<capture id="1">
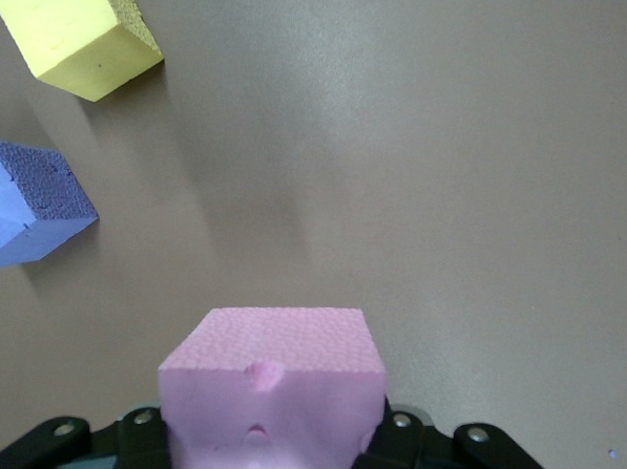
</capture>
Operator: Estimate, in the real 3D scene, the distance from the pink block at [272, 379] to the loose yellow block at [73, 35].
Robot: I get 9.3 inches.
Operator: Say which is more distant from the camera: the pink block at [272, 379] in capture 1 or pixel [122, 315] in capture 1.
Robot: I'd go with pixel [122, 315] in capture 1.
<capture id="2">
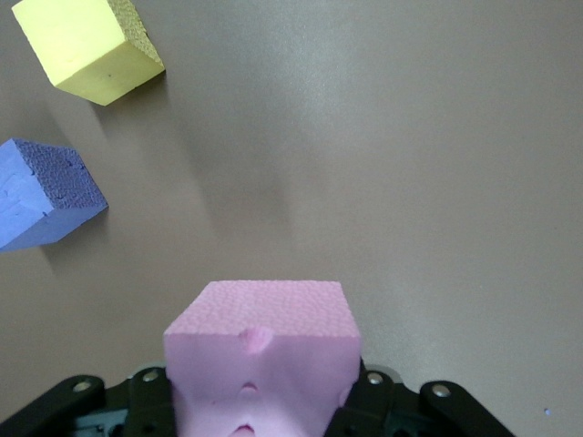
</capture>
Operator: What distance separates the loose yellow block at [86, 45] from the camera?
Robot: It's 9.2 inches away.
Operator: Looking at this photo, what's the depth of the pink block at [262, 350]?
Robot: That's 4.1 inches.
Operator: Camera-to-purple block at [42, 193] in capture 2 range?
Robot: Roughly 9.7 inches.
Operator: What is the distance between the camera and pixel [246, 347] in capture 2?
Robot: Roughly 4.1 inches.
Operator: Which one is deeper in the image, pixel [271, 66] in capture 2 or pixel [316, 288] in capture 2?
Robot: That would be pixel [271, 66] in capture 2.
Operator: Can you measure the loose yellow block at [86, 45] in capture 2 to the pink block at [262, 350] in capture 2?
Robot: About 9.5 inches, straight-line.
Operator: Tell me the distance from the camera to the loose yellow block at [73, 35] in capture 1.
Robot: I'd estimate 9.2 inches.
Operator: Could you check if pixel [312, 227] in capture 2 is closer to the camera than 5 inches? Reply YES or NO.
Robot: NO.
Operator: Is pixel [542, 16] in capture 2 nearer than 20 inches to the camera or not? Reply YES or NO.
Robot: YES.
